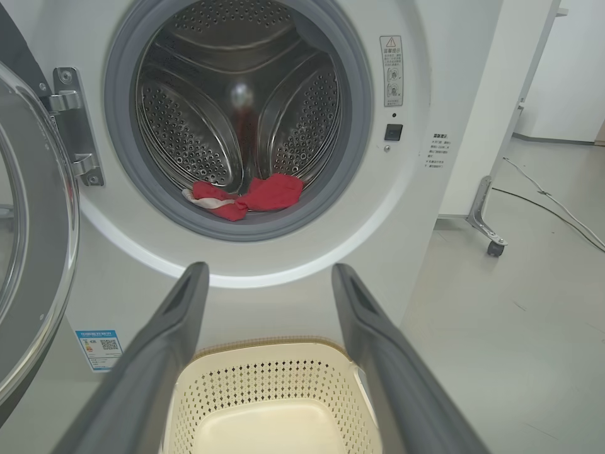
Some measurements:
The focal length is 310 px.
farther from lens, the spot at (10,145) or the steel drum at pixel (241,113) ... the steel drum at pixel (241,113)
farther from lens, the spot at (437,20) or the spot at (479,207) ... the spot at (479,207)
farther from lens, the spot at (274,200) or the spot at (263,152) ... the spot at (263,152)
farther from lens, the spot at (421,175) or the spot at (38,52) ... the spot at (421,175)
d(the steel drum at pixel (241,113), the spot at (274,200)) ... 262 mm
